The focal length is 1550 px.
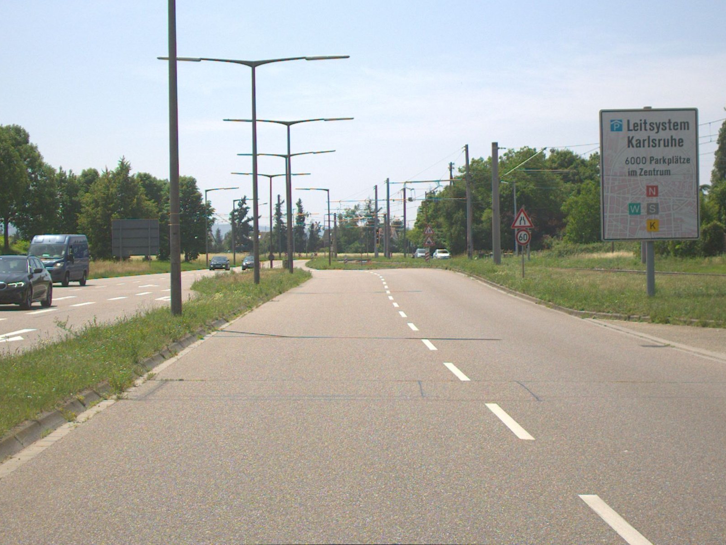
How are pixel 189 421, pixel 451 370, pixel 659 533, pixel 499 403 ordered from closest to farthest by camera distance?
pixel 659 533 → pixel 189 421 → pixel 499 403 → pixel 451 370

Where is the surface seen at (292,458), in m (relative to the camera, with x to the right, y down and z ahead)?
(-0.53, 1.38, 11.62)

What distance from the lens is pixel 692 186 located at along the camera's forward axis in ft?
125

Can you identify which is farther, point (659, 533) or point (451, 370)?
point (451, 370)

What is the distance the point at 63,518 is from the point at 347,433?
457 cm

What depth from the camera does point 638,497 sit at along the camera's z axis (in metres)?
9.86

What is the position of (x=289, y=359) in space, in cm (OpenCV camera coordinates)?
(-106, 124, 2249)

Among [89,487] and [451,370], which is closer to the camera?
[89,487]

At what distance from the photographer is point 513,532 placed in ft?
28.4

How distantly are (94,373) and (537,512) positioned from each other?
857cm

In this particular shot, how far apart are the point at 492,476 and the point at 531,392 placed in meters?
6.74

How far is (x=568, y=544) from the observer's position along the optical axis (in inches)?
324

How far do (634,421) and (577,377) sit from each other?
198 inches

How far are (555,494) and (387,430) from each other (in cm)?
368

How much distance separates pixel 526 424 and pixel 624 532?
17.8 feet

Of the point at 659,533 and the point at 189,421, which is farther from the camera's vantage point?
the point at 189,421

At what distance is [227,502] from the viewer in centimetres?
964

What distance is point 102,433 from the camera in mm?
13129

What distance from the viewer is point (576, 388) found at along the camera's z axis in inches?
705

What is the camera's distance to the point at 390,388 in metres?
17.8

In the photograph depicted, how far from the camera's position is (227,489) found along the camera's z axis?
33.0 feet

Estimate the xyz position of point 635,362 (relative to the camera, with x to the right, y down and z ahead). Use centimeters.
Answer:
(390, 127, 2231)

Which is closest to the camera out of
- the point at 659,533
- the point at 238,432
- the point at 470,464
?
the point at 659,533
